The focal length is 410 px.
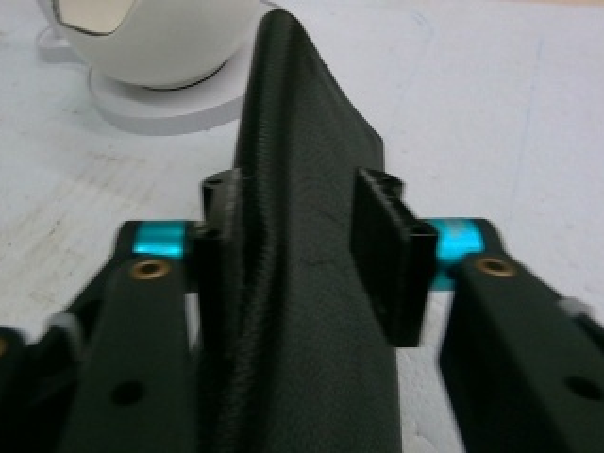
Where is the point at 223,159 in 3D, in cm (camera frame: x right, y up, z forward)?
(-4.9, 4.1, 25.0)

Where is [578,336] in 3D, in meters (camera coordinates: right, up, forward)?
(0.040, -0.016, 0.064)

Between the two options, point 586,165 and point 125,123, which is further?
point 125,123

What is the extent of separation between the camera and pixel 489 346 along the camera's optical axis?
0.066m

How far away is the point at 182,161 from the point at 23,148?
131 mm

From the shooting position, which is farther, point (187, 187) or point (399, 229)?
point (187, 187)

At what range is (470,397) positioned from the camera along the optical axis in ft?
0.234

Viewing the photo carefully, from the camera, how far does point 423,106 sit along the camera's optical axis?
0.855 feet

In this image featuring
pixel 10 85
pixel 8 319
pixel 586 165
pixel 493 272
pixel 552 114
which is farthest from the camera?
pixel 10 85

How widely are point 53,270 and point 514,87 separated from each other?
0.290m

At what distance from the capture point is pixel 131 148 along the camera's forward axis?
0.874 feet

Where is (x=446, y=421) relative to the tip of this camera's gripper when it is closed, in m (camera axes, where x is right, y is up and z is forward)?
(0.053, -0.065, 0.041)

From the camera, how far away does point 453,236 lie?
0.292 feet

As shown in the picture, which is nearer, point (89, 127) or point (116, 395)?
point (116, 395)

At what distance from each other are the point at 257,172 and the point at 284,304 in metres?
0.038

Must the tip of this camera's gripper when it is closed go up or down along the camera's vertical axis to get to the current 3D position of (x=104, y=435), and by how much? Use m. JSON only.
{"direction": "down", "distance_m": 0.017}

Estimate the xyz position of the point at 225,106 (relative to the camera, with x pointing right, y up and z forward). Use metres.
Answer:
(-0.050, 0.078, 0.264)

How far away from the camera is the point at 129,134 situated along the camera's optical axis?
0.903 feet

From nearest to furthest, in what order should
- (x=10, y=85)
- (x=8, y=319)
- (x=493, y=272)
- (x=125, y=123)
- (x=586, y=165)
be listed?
(x=493, y=272) → (x=8, y=319) → (x=586, y=165) → (x=125, y=123) → (x=10, y=85)

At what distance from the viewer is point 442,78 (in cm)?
27.6

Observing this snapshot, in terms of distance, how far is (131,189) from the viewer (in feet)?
0.795

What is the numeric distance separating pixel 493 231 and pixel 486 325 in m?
0.031

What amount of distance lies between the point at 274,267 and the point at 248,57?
0.774ft

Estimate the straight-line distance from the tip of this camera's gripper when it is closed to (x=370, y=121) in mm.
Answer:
166

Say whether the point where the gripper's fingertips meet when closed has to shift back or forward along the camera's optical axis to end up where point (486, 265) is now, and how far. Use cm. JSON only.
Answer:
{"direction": "back", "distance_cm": 3.2}

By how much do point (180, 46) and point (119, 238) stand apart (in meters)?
0.185

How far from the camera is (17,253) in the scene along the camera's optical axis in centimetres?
22.0
